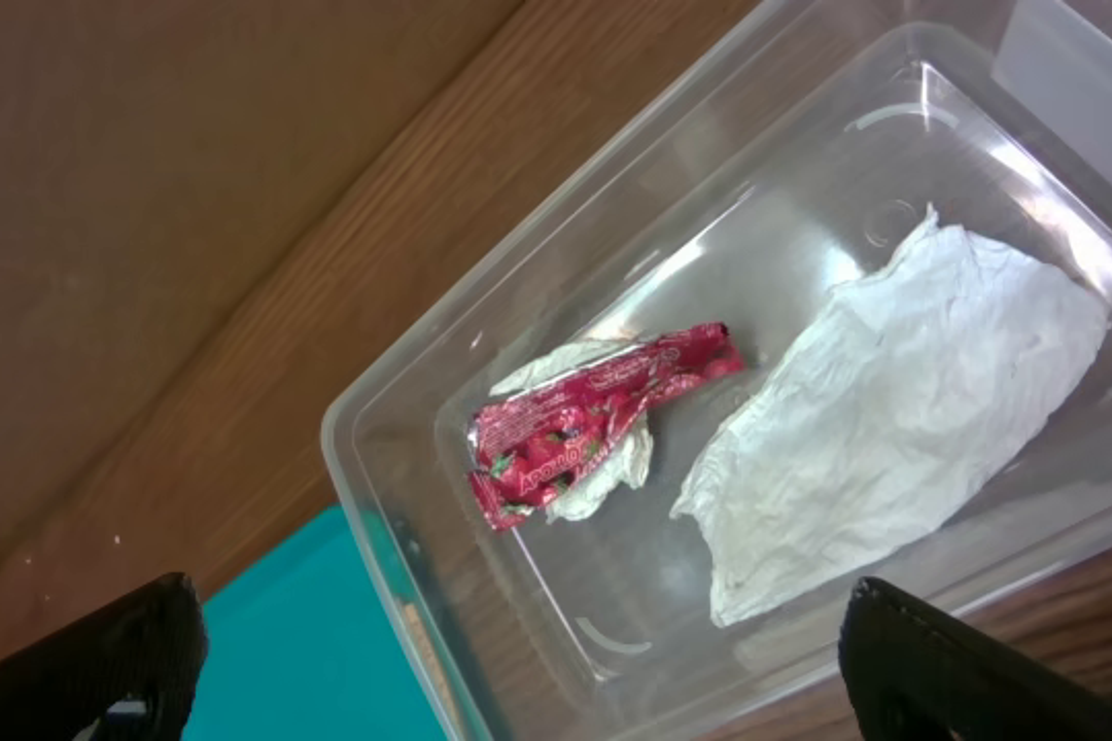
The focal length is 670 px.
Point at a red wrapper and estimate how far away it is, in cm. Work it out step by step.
Location: (546, 433)
Edges: (472, 485), (706, 323)
Apparent span = √((706 − 472)² + (485 − 323)²) = 285 px
Physical span ≈ 13.0 cm
Depth = focal length × physical span ÷ apparent span = 670 × 13.0 ÷ 285 = 30.6 cm
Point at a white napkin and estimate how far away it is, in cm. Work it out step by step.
Location: (944, 353)
Edges: (710, 604), (1030, 257)
Apparent span = √((1030 − 710)² + (604 − 257)²) = 472 px
Physical span ≈ 18.5 cm
Depth = focal length × physical span ÷ apparent span = 670 × 18.5 ÷ 472 = 26.3 cm
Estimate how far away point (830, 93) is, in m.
0.298
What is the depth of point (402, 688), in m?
0.408
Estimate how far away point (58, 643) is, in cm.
7.0
